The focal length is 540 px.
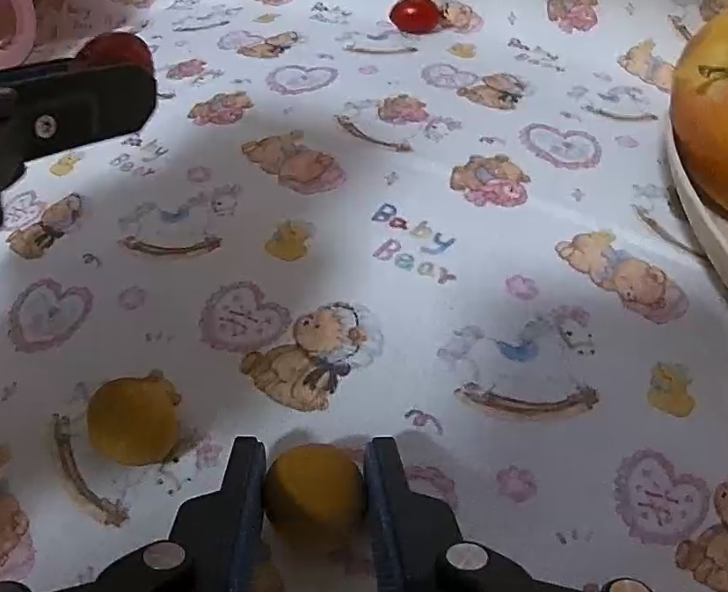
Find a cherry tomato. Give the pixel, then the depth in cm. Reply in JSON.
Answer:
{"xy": [415, 15], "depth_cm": 27.9}

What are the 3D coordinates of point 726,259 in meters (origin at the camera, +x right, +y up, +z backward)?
(0.115, 0.012, -0.142)

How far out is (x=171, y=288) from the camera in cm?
17.2

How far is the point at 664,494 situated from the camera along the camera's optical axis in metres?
0.121

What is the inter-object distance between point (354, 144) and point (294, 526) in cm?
15.7

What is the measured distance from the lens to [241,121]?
23.4 centimetres

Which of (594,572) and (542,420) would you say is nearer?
(594,572)

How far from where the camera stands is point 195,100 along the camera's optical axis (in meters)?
0.251

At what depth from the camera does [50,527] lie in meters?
0.119

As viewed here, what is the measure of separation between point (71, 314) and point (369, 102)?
0.159 metres

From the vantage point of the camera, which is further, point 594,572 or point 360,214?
point 360,214

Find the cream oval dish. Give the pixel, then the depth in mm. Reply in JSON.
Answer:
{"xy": [717, 239], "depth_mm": 143}

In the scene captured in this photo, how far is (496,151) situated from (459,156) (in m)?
0.016

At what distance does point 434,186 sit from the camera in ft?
0.652

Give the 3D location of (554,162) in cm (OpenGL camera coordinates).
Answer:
(7.8, 5.4, -20.7)

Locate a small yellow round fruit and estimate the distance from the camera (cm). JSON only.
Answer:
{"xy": [311, 490], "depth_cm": 10.9}

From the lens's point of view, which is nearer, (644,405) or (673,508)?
(673,508)

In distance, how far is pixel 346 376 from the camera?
0.149 meters

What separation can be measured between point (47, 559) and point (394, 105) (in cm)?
22.3

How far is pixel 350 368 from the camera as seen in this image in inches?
5.93
